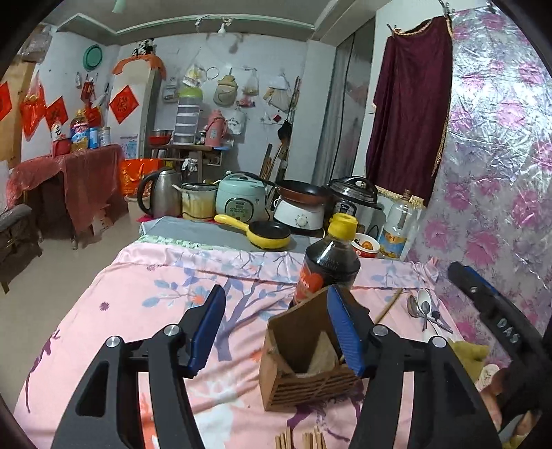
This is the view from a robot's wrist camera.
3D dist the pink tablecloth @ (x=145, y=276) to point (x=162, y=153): 196.9cm
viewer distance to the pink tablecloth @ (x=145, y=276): 44.9cm
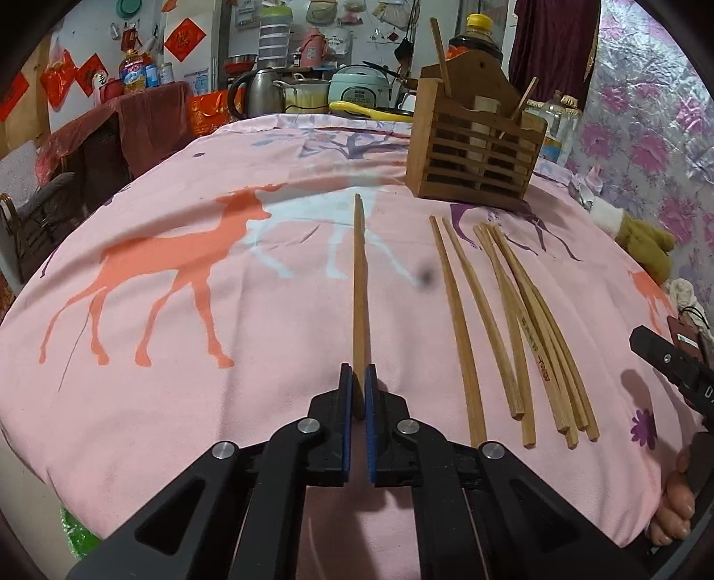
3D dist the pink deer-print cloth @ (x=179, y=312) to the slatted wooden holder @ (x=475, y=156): 30.6cm
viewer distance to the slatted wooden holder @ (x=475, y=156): 24.7cm
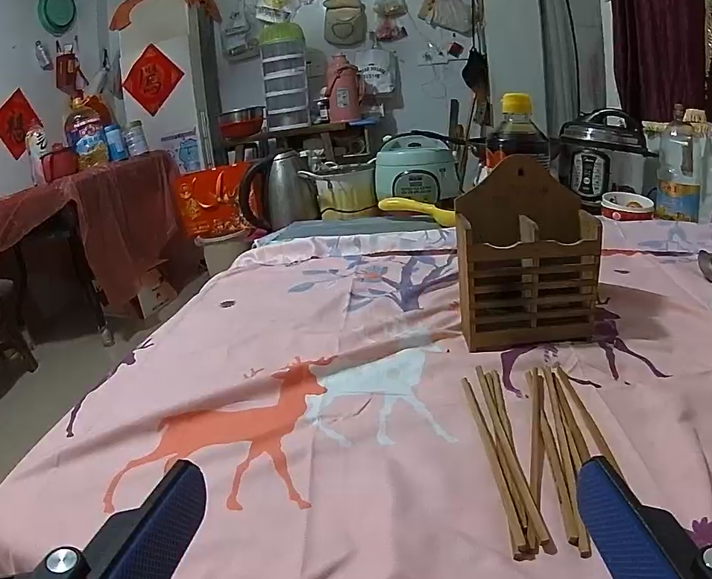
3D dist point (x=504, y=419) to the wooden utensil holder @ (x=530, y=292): 14.9cm
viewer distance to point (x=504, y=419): 36.0cm
